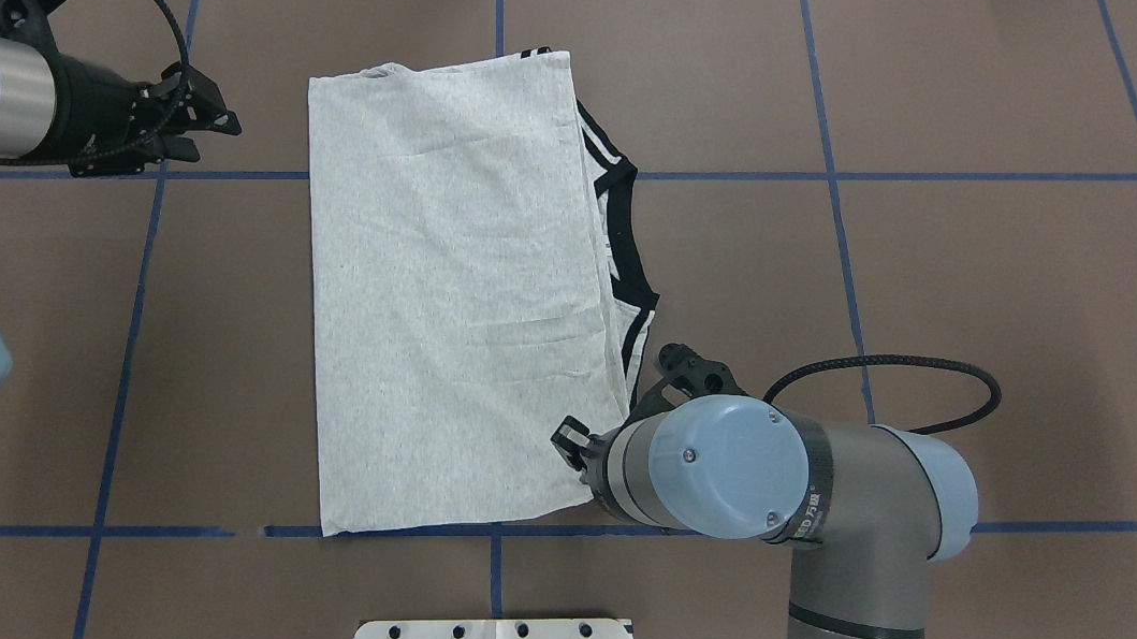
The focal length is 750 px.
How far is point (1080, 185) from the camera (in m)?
0.901
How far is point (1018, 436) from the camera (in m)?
0.796
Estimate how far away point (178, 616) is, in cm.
72.3
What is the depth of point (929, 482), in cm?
43.6
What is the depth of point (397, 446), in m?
0.779
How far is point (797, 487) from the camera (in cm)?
40.3
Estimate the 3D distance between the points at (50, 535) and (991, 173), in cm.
111.9
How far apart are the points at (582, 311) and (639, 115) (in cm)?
27.4
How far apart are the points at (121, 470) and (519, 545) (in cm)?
41.4
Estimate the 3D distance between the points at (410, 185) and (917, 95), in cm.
64.2
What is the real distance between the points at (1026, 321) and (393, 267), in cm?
71.3
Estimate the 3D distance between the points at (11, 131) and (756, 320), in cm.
70.6
